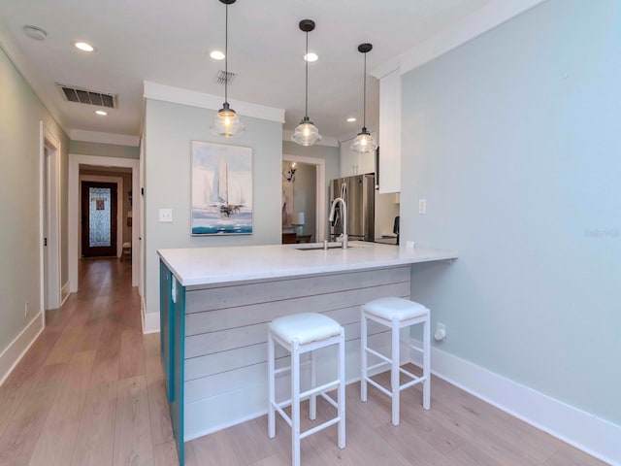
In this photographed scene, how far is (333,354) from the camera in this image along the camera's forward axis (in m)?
2.17

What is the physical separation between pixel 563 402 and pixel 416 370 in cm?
93

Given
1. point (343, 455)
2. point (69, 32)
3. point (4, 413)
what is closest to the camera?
point (343, 455)

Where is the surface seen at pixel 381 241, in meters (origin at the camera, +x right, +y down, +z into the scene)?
(0.98, 0.11, 4.36)

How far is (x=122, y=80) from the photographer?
9.94ft

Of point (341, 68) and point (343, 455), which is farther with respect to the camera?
point (341, 68)

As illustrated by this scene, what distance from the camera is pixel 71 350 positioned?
108 inches

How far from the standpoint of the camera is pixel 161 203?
3262mm

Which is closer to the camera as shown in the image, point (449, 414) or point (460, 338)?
point (449, 414)

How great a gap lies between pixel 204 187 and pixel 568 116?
3.08 metres

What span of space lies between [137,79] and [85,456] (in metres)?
2.99

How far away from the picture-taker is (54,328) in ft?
10.8

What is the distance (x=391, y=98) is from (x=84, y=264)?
8234 millimetres

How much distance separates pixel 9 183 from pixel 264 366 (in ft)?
7.87

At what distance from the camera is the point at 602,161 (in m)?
1.54

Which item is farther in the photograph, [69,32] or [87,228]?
[87,228]

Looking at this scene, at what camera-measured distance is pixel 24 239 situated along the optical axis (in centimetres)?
277

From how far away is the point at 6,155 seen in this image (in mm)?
2355

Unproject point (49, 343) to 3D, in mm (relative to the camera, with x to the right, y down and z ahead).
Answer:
(-2396, 1013, 2916)

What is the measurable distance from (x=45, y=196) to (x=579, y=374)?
5251 mm

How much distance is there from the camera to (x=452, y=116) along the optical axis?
2256 mm

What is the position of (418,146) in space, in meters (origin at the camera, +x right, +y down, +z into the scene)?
(0.86, -0.69, 2.52)

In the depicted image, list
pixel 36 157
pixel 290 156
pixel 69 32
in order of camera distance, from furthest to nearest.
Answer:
pixel 290 156
pixel 36 157
pixel 69 32
